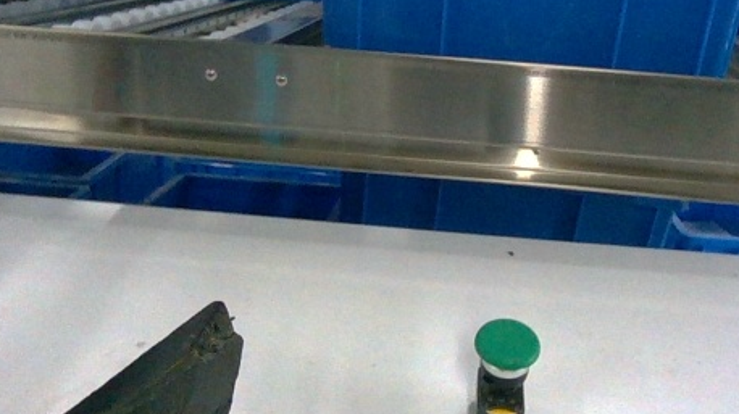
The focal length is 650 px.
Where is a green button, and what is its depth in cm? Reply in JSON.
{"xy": [507, 343], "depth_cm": 37.5}
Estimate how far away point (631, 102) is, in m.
0.488
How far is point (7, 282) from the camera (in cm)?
51.0
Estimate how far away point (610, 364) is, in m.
0.468
